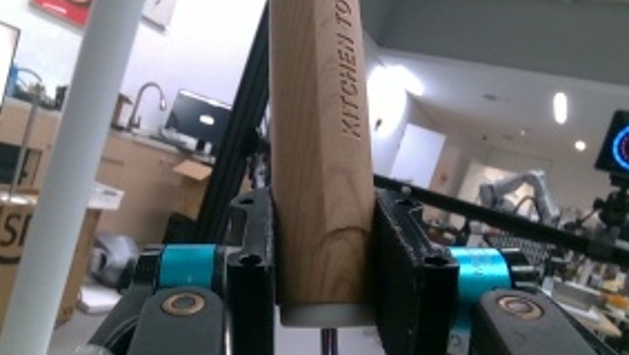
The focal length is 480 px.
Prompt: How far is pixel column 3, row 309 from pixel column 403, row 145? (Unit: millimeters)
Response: 4609

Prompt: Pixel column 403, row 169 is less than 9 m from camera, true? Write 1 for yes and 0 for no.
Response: 1

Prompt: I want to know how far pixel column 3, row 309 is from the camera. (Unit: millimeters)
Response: 1607

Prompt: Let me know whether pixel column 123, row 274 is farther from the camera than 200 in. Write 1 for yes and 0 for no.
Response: 0

